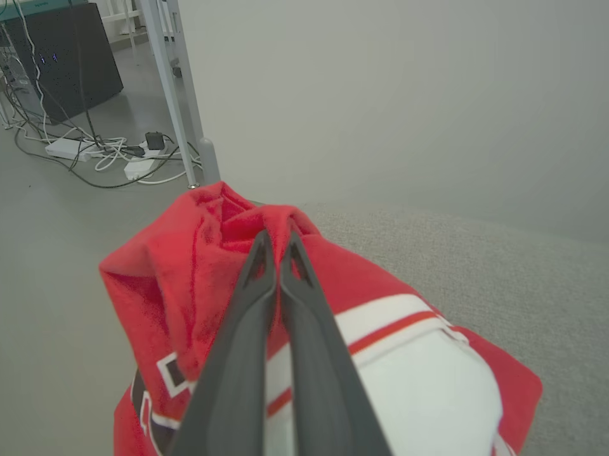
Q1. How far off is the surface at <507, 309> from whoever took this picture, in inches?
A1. 9.7

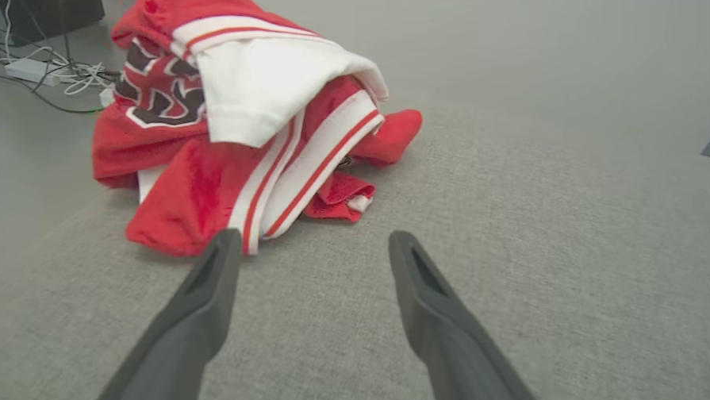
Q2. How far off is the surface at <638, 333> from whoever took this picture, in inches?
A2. 7.6

